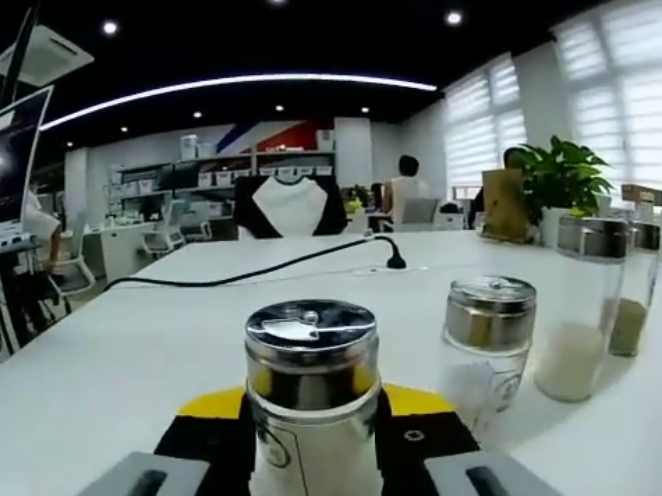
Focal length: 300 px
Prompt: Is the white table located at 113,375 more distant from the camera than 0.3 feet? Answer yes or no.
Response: Yes

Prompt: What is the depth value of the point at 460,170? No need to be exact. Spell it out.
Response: Twelve feet

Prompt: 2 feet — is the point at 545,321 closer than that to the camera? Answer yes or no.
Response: Yes

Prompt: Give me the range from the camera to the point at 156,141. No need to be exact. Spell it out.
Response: Fifteen feet

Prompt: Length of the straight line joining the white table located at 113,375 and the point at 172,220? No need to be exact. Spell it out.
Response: Ten feet

